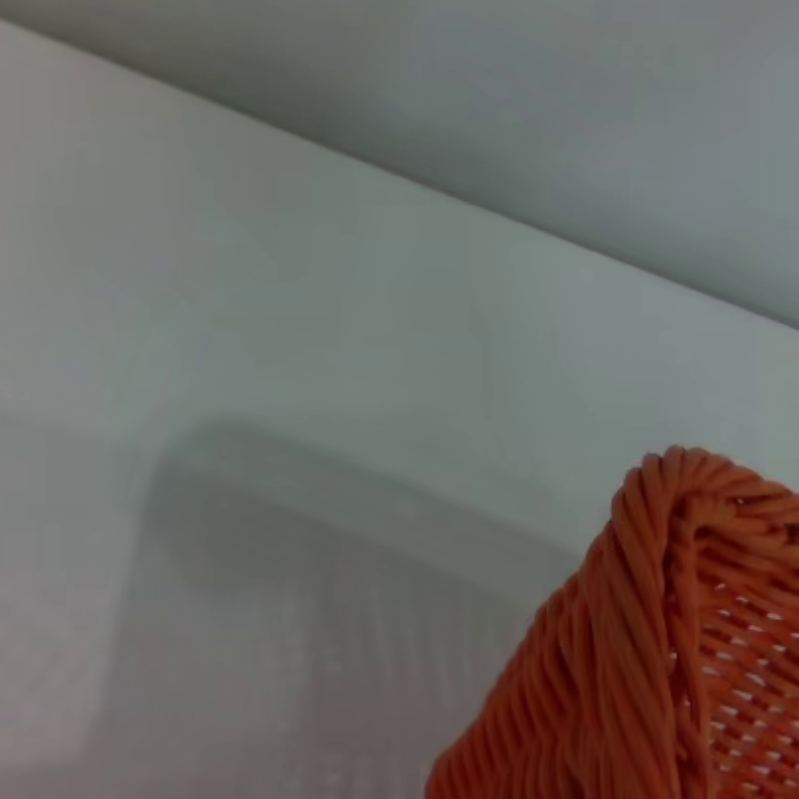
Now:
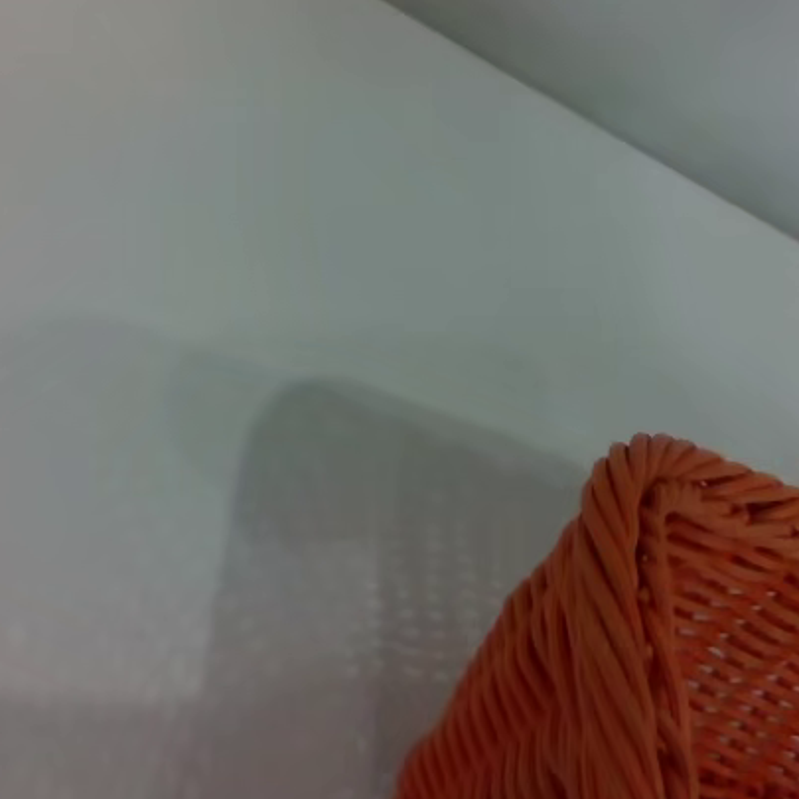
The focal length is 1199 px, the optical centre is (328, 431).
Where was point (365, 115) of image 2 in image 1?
[305, 238]
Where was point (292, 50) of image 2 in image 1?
[235, 192]
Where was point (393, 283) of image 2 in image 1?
[348, 380]
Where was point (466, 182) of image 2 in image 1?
[399, 282]
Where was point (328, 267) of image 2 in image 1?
[291, 375]
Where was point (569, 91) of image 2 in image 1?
[476, 184]
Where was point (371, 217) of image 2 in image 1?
[322, 326]
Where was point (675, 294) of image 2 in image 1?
[593, 351]
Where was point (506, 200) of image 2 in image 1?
[435, 291]
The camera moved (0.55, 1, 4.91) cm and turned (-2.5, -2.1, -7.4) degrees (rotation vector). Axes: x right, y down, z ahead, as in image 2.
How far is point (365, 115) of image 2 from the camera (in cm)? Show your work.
Match in image 1: (305, 238)
Lens distortion: small
Without the rotation = (305, 238) rotated by (2.5, 2.1, 7.4) degrees = (377, 185)
Disparity in y = 185 - 115 = 70 px
Pixels from centre = 185 - 431 = -246 px
Depth = (focal length · move down - pixels from centre · move ahead) / disparity = (1199 · 1 - (-246) · 4.91) / 70 = (1199 - (-1207.86)) / 70 = 2406.86 / 70 = 34.4 cm
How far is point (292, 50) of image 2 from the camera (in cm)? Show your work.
Match in image 1: (235, 192)
Lens distortion: small
Without the rotation = (235, 192) rotated by (2.5, 2.1, 7.4) degrees = (313, 130)
Disparity in y = 130 - 50 = 80 px
Pixels from centre = 130 - 431 = -301 px
Depth = (focal length · move down - pixels from centre · move ahead) / disparity = (1199 · 1 - (-301) · 4.91) / 80 = (1199 - (-1477.91)) / 80 = 2676.91 / 80 = 33.5 cm
